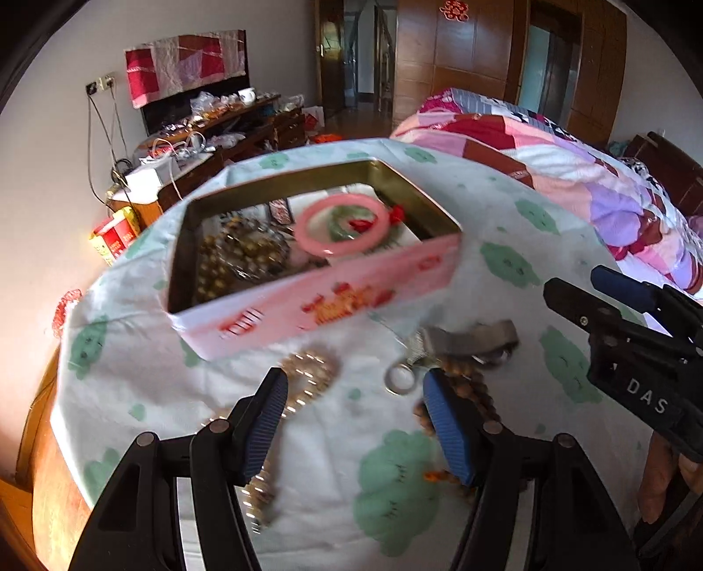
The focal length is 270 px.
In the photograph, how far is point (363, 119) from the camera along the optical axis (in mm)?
2821

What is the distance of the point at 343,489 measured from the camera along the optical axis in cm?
11.2

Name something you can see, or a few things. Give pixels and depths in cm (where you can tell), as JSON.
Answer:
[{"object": "pink bangle", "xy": [343, 224]}, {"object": "pink tin box", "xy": [317, 303], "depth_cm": 15.7}, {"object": "pearl string", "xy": [303, 382]}, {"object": "metal watch", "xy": [466, 343], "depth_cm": 15.2}, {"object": "brown bead bracelet", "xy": [470, 387]}]

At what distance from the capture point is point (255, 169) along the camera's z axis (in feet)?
1.04

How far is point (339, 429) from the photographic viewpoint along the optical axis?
13.4 centimetres

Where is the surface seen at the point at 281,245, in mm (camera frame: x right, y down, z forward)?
(-57, -44, 203)

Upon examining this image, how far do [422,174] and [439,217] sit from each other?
0.16 metres

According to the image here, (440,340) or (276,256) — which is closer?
(440,340)

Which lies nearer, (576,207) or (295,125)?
(576,207)

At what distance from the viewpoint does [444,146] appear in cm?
52.1

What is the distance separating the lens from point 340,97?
2.94 metres

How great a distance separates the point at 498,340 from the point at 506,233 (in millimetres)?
149

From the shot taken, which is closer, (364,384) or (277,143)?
(364,384)

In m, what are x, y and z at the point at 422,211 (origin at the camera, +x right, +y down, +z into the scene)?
(0.056, -0.076, 0.212)

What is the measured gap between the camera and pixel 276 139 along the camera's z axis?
58.68 inches

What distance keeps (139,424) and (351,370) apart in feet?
0.47

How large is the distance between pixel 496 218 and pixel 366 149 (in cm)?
22.0

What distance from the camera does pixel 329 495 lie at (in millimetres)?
110
